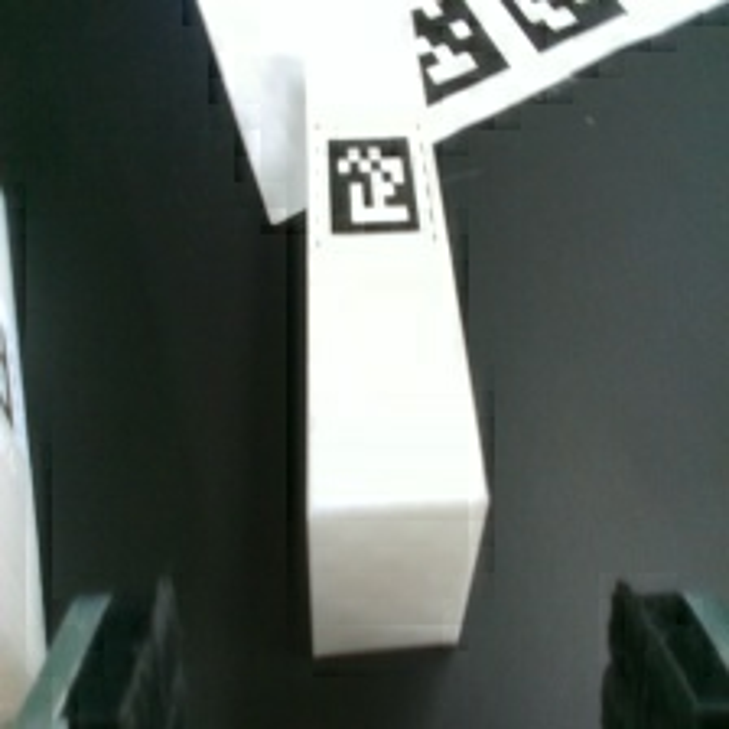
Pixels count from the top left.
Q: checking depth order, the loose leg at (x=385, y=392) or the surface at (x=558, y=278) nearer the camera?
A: loose leg at (x=385, y=392)
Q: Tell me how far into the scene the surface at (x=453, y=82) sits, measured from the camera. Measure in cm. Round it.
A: 19
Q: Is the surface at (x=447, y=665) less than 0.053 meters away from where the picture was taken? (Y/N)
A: N.
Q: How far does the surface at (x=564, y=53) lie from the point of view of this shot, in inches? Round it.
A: 8
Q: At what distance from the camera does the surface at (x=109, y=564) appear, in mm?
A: 112
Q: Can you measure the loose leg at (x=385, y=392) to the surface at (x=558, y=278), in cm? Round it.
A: 8
